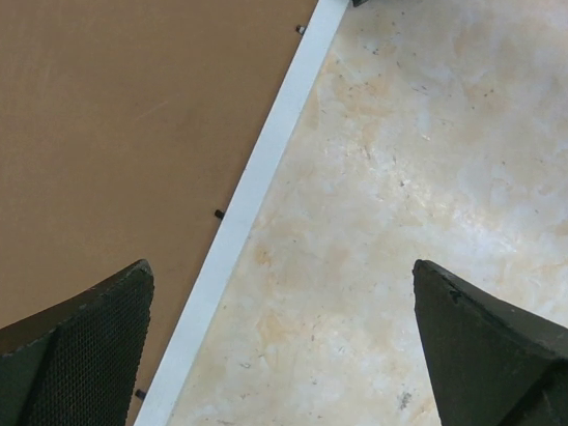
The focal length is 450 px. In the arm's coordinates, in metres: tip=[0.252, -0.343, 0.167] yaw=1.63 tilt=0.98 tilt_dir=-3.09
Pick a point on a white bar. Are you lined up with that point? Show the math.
White bar: pixel (247, 201)
Going straight down, the gripper lands at: (281, 269)
Error right in the image ≈ -0.023 m
Error up in the image ≈ 0.044 m
Image right, in the arm's axes = (cos(yaw), sin(yaw)) = (cos(1.63), sin(1.63)) = (-0.059, 0.998)
Image up, in the arm's axes = (-sin(yaw), cos(yaw)) = (-0.998, -0.059)
Move = error right × image right + error up × image up = -0.023 × (-0.059, 0.998) + 0.044 × (-0.998, -0.059) = (-0.043, -0.026) m
Goal = tip + move = (0.252, -0.343) + (-0.043, -0.026) = (0.209, -0.369) m
Length of the move = √((-0.043)² + (-0.026)²) = 0.050 m
Lined up (within 0.02 m)? 0.050 ≥ 0.02, so no
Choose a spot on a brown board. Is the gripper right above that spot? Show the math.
Brown board: pixel (57, 90)
Going straight down, the gripper lands at: (281, 269)
Error right in the image ≈ -0.147 m
Error up in the image ≈ 0.117 m
Image right, in the arm's axes = (cos(yaw), sin(yaw)) = (cos(1.63), sin(1.63)) = (-0.059, 0.998)
Image up, in the arm's axes = (-sin(yaw), cos(yaw)) = (-0.998, -0.059)
Move = error right × image right + error up × image up = -0.147 × (-0.059, 0.998) + 0.117 × (-0.998, -0.059) = (-0.108, -0.154) m
Goal = tip + move = (0.252, -0.343) + (-0.108, -0.154) = (0.144, -0.497) m
Length of the move = √((-0.108)² + (-0.154)²) = 0.188 m
Lined up (within 0.02 m)? 0.188 ≥ 0.02, so no
